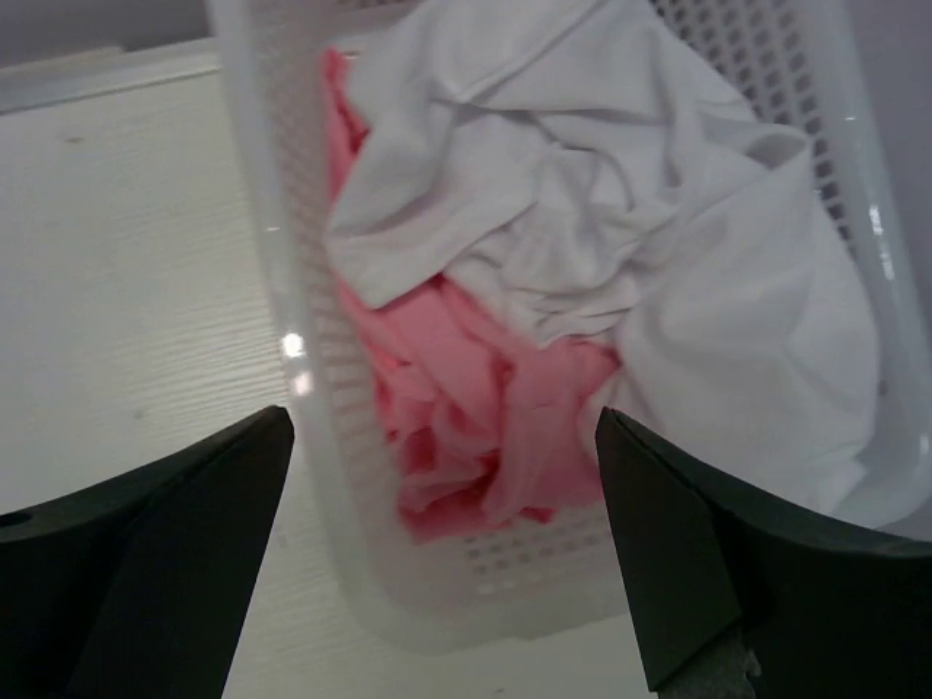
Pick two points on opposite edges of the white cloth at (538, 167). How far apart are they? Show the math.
True size ≈ 26.3 cm
Edges: (351, 80), (872, 323)
Apparent size = √((872 - 351)² + (323 - 80)²) = 575 px
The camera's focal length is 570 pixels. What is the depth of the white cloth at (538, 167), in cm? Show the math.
Depth = focal length × true size / apparent size = 570 × 26.3 / 575 = 26.1 cm
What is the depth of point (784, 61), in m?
0.269
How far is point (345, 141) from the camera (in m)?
0.267
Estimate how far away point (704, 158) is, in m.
0.246
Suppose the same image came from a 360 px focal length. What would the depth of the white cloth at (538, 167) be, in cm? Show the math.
Depth = focal length × true size / apparent size = 360 × 26.3 / 575 = 16.5 cm
